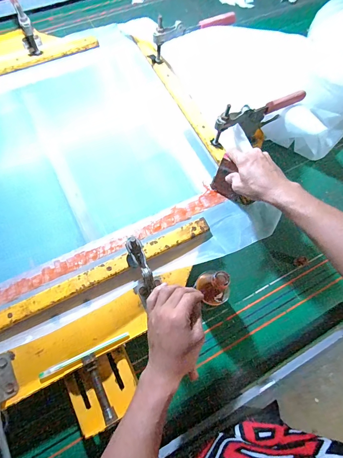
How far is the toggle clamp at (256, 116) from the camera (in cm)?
60.8
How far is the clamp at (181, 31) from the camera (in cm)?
68.9
